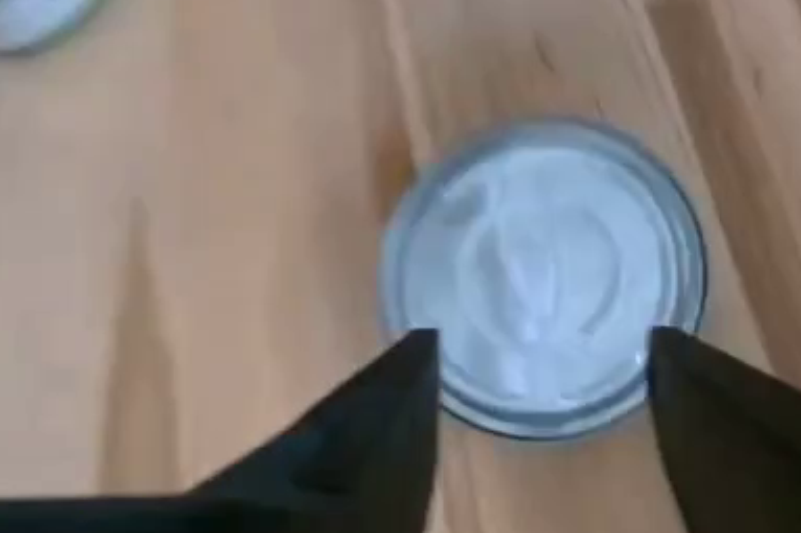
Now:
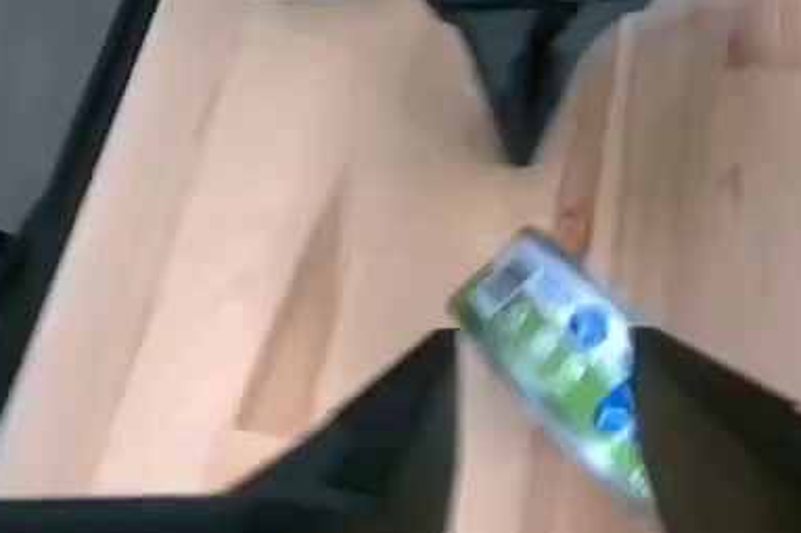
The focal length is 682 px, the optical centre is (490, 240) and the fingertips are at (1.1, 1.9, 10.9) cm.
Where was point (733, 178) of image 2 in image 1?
[541, 55]
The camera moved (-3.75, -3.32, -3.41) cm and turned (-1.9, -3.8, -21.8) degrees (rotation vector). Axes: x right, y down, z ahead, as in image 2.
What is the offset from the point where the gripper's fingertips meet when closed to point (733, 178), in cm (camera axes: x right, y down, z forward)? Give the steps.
In image 1: (541, 55)
Lens distortion: small
Corrected for the turn = (541, 55) rotated by (1.9, 3.8, 21.8) degrees = (657, 70)
Shift in y = 70 - 178 = -108 px
Pixels from centre = 70 - 240 = -170 px
Depth = (focal length · move down - pixels from centre · move ahead) / shift = (682 · (-3.32) - (-170) · (-3.41)) / (-108) = (-2264.24 - 579.7) / (-108) = -2843.94 / (-108) = 26.3 cm
Right of the camera = (x - centre x) · depth / focal length = (733 - 490) · 26.3 / 682 = 9.4 cm
Down from the camera = (y - centre y) · depth / focal length = (178 - 240) · 26.3 / 682 = -2.4 cm
Offset = (right, down, depth) - fingertips = (9.4, -2.4, 26.3) - (1.1, 1.9, 10.9) = (8.3, -4.3, 15.4) cm
Between the fingers? no
